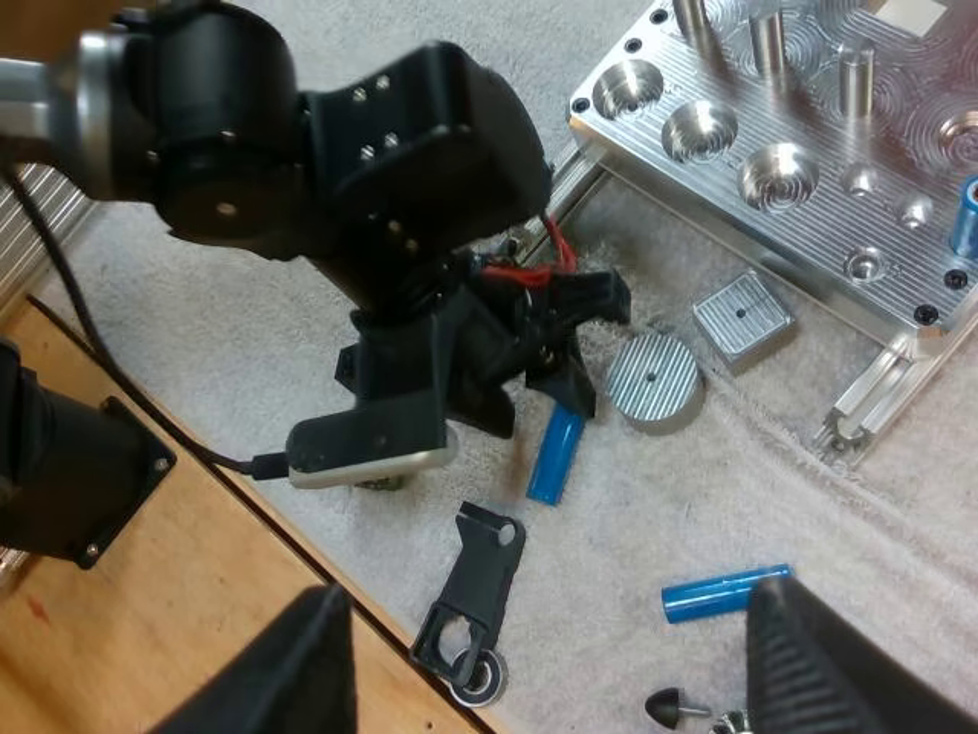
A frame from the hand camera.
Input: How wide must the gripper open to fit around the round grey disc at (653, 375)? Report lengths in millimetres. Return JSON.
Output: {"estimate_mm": 52}
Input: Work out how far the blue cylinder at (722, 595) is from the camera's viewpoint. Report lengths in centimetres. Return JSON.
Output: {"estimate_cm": 46.6}
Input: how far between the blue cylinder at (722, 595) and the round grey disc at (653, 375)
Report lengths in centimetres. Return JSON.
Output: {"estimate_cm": 11.9}
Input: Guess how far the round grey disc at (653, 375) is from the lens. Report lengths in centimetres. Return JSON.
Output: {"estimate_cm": 50.2}
